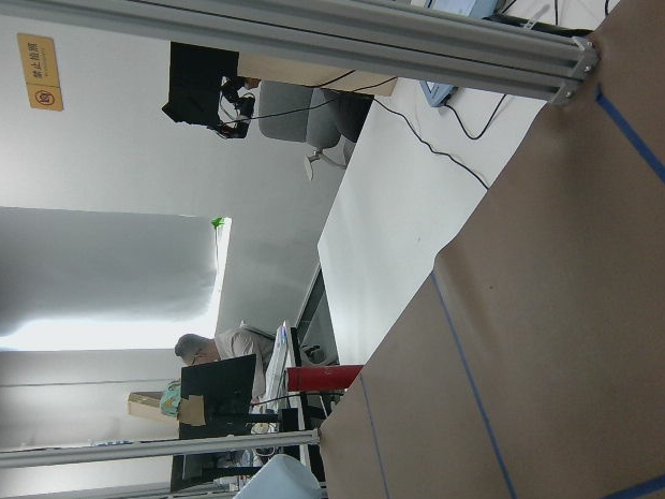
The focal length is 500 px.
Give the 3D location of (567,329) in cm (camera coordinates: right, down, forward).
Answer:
(26.6, 9.1, 56.1)

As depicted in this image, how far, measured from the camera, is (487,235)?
0.70 metres

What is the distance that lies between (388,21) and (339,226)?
118.3 centimetres

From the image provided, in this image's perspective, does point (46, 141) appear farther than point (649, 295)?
Yes

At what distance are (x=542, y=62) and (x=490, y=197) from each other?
223 mm

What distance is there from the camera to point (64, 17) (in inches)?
15.70

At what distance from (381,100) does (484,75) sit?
2.815 feet

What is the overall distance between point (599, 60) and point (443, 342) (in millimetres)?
465

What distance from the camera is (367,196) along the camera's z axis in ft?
4.64

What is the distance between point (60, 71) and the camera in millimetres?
2391

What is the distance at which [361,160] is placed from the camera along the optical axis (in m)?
1.46

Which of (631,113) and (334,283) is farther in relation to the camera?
(334,283)

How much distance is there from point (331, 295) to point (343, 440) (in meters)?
0.55

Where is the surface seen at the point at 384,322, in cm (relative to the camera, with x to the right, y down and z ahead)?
(13.4, 18.8, 127.6)

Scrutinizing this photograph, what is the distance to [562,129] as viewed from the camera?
574 millimetres

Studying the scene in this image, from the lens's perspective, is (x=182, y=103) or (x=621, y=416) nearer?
(x=621, y=416)

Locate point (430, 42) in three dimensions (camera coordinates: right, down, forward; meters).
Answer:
(0.094, -0.198, 0.473)

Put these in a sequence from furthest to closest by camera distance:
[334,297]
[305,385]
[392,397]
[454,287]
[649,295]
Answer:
[334,297] > [305,385] > [392,397] > [454,287] > [649,295]

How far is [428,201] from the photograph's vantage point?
108.0 cm

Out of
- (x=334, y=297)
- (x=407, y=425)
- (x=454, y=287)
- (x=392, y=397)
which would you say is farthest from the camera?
(x=334, y=297)

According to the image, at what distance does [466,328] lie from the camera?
2.464ft

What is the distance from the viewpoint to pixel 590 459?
20.71 inches

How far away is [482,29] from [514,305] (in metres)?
0.35
